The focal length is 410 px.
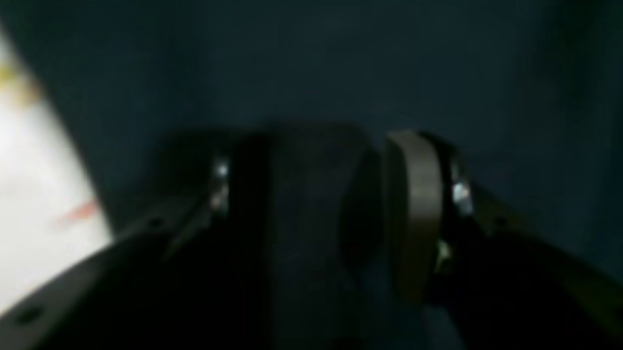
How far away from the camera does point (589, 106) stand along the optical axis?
0.114 m

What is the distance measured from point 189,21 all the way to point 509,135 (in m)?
0.094

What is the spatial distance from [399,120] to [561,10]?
0.057 metres

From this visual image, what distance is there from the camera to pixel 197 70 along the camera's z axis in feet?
0.364

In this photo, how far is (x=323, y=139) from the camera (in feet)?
0.369

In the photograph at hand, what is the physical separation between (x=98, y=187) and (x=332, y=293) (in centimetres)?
6.8

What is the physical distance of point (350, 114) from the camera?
113mm

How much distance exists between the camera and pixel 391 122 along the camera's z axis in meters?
0.113

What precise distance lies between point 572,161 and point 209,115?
0.105 m

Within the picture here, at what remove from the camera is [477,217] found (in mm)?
79

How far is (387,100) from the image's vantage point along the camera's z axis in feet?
0.371

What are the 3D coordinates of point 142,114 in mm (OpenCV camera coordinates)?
(-44, -16, 108)

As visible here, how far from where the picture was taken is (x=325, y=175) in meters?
0.112

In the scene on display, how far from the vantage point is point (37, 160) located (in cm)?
11.0

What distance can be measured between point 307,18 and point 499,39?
0.055 meters

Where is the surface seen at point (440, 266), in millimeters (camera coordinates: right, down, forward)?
(28, 20, 86)

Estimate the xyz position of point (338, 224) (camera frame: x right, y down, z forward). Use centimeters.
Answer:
(0.8, 1.4, 11.2)
